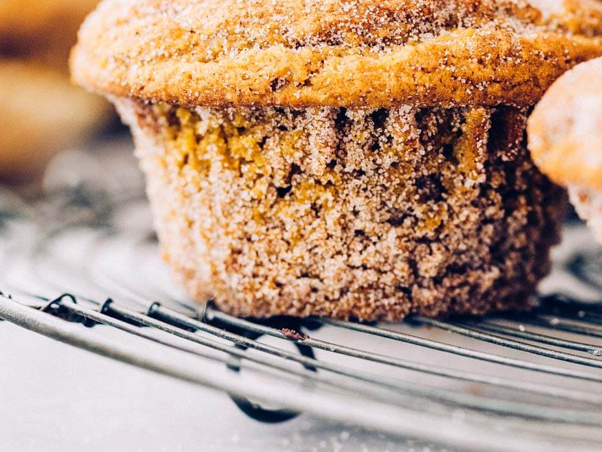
Between the golden brown muffin crust at (335, 32) and the muffin at (340, 126), how far is it?
Answer:
0.6 inches.
